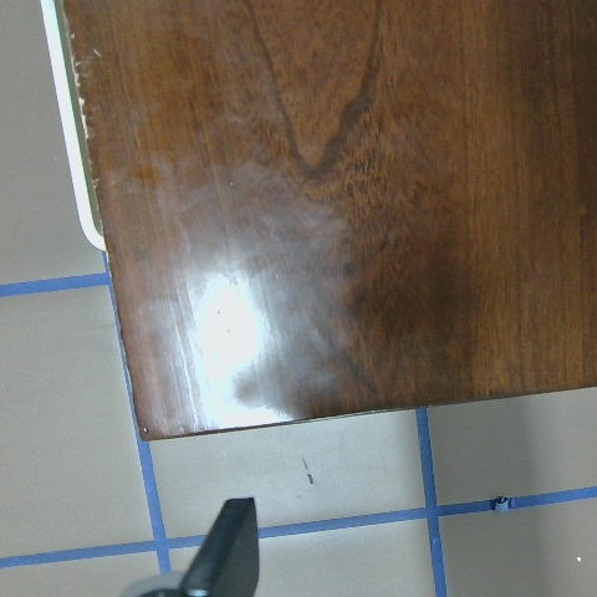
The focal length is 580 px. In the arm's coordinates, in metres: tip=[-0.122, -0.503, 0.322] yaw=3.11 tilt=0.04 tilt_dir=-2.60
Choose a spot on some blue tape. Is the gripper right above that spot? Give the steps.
Blue tape: pixel (72, 282)
Spot straight below the gripper: (404, 398)
Offset right in the picture ~ -0.261 m
Offset up in the picture ~ 0.048 m
Picture right, in the arm's axes = (cos(yaw), sin(yaw)) = (cos(3.11), sin(3.11)) = (-1.000, 0.032)
Picture up, in the arm's axes = (-sin(yaw), cos(yaw)) = (-0.032, -1.000)
Move = offset right * picture right + offset up * picture up = -0.261 * (-1.000, 0.032) + 0.048 * (-0.032, -1.000) = (0.259, -0.056) m
New position = tip + move = (-0.122, -0.503) + (0.259, -0.056) = (0.137, -0.559) m
Length of the move = sqrt(0.259**2 + (-0.056)**2) = 0.265 m
Lined up (within 0.02 m)? 0.265 >= 0.02, so no
